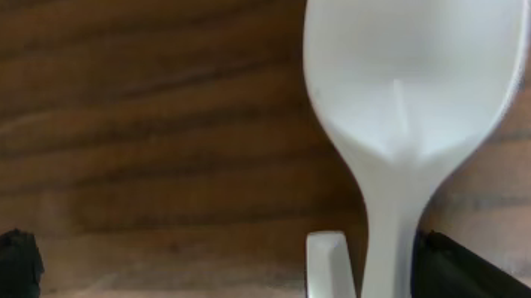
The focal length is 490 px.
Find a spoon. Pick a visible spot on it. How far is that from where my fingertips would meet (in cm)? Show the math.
Where the fingertips would meet: at (212, 259), depth ≈ 9.5 cm
Spoon: at (418, 24), depth ≈ 8.7 cm
Forward = object depth − fingertip depth = 8.7 − 9.5 = -0.8 cm
Right of the fingertips ≈ 3.7 cm
Down from the fingertips ≈ -4.5 cm
Total distance = √(forward² + right² + down²) = √((-0.8)² + 3.7² + (-4.5)²) = 5.9 cm
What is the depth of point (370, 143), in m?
0.09
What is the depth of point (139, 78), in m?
0.10
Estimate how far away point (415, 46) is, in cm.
8.7
